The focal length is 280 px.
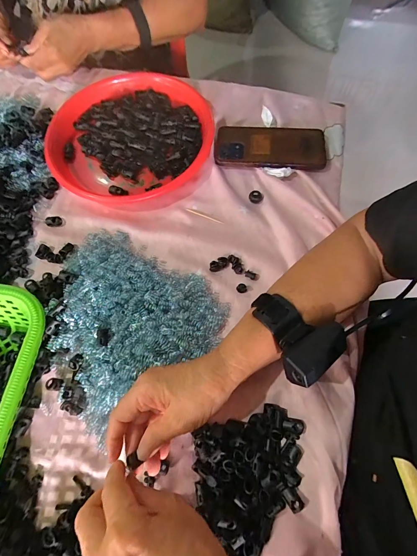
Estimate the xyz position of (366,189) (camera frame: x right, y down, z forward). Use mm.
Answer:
(823, -462, 1478)

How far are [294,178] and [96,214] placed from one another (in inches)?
11.78

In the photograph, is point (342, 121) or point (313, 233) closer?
point (313, 233)

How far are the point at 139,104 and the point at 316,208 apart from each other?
32.5 centimetres

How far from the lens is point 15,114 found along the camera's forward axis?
0.475 metres

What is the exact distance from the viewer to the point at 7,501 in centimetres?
29.4

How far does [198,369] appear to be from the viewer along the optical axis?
269 millimetres

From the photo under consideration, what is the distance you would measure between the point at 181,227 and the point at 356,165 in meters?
1.352

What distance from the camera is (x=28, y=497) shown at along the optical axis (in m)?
0.300

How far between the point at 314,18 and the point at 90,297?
1.583 meters

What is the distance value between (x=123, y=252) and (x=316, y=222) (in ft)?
0.874

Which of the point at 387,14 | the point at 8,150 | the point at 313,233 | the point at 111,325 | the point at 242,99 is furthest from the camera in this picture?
the point at 387,14

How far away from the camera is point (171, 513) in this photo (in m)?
0.218

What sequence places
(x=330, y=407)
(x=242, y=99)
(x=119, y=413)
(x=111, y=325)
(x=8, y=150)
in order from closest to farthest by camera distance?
(x=119, y=413), (x=330, y=407), (x=111, y=325), (x=8, y=150), (x=242, y=99)

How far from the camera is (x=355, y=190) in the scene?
4.791 ft

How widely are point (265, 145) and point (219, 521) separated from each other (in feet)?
1.525

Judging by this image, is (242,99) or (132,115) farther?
(242,99)

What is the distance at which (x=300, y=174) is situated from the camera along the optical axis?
423 millimetres

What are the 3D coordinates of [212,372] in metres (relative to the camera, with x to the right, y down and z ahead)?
(0.004, 0.088, 0.265)

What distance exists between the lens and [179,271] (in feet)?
1.241

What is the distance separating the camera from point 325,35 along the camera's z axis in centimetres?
130.3

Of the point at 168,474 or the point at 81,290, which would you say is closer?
the point at 168,474

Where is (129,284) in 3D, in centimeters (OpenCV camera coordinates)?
(-9.8, 0.8, 35.2)
